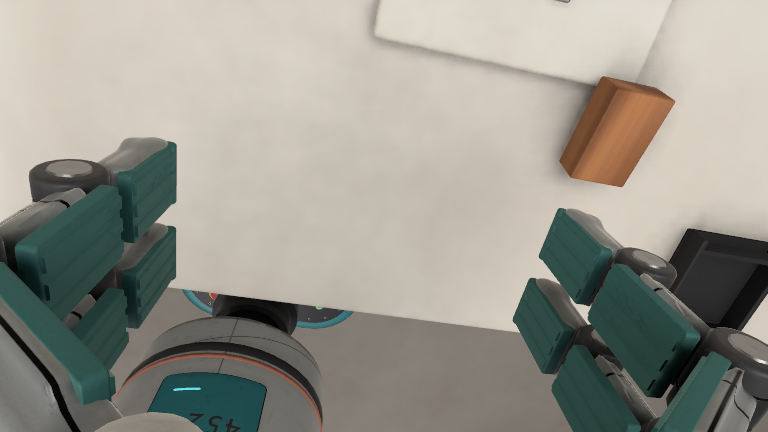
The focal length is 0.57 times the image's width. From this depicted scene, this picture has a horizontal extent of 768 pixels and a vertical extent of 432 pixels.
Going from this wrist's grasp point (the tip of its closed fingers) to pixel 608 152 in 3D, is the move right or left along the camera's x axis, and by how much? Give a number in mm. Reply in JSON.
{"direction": "right", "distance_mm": 189}

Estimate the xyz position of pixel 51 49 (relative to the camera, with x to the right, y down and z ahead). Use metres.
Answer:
(-0.252, -0.126, 0.337)

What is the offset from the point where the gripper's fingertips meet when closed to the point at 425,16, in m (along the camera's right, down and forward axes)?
(0.037, -0.157, 0.182)

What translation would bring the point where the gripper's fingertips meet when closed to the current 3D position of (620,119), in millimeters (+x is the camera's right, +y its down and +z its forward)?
(190, -84, 197)

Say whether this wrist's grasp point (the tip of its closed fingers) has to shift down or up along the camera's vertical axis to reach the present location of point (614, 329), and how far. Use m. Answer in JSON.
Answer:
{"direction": "down", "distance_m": 0.020}

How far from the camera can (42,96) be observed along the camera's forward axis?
351mm

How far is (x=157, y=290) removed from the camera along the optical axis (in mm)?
133

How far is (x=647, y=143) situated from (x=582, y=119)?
53mm

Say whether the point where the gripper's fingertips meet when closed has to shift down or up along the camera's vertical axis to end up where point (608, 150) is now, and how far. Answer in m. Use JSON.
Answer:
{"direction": "up", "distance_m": 0.062}

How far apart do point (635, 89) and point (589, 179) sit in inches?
3.06

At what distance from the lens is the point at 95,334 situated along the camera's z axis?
0.325ft

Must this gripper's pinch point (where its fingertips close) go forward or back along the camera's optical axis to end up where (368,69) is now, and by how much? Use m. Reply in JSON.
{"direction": "forward", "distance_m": 0.208}

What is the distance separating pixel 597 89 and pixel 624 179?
0.265ft

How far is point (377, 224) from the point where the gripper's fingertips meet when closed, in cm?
27.1

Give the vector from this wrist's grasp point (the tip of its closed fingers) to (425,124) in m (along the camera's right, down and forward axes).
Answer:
(0.042, -0.086, 0.230)

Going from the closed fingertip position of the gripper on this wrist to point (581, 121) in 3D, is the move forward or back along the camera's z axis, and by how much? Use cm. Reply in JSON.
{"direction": "forward", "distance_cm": 22.4}

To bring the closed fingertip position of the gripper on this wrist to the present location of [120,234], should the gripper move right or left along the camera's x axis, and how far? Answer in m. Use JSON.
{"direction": "left", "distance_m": 0.055}

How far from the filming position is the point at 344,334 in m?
1.475

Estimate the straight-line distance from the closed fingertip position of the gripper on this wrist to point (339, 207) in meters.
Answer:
0.263

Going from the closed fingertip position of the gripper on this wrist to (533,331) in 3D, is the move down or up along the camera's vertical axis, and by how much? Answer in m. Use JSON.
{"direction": "down", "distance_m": 0.031}
